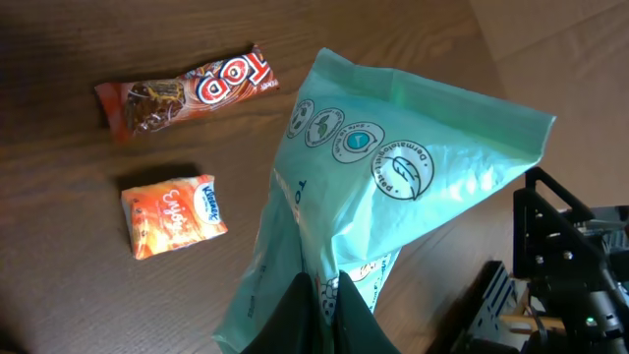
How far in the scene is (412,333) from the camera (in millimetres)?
426

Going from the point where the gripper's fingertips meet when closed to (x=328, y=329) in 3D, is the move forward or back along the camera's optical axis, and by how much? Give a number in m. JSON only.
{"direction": "back", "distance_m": 0.017}

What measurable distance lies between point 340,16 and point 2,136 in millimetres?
395

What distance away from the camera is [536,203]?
0.285m

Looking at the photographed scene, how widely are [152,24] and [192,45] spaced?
0.037 meters

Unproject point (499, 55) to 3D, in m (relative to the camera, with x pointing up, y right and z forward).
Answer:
(0.288, 0.432, 0.748)

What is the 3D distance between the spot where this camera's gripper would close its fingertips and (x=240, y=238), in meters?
0.224

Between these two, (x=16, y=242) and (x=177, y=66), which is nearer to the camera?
(x=16, y=242)

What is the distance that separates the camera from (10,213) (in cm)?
21.1

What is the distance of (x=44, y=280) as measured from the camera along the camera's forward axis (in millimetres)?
216

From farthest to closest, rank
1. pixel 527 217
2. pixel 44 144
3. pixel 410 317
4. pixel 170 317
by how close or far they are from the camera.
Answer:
pixel 410 317
pixel 527 217
pixel 170 317
pixel 44 144

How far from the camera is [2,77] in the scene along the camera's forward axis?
221 mm

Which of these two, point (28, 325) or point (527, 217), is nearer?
point (28, 325)

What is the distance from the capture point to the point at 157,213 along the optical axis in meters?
0.238

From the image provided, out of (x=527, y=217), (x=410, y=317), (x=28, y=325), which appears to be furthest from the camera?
(x=410, y=317)

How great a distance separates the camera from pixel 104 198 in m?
0.245

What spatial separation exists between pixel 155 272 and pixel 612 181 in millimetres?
920

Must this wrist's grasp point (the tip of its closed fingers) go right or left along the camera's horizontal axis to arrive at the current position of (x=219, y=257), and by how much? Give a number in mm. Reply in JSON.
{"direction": "left", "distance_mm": 88}

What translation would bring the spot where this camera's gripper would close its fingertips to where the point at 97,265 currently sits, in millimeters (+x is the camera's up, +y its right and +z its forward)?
(-32, -162, 140)

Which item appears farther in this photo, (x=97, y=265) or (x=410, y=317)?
(x=410, y=317)

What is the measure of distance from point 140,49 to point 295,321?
29.8 cm

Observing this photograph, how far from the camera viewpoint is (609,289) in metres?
0.271

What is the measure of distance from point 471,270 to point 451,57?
0.409 metres

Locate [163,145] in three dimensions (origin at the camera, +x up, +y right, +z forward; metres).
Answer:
(0.028, -0.134, 0.278)

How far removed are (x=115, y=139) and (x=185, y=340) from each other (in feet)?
0.573

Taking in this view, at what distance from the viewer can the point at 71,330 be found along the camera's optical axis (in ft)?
0.723

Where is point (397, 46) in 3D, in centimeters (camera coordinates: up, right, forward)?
(21.5, 13.2, 52.3)
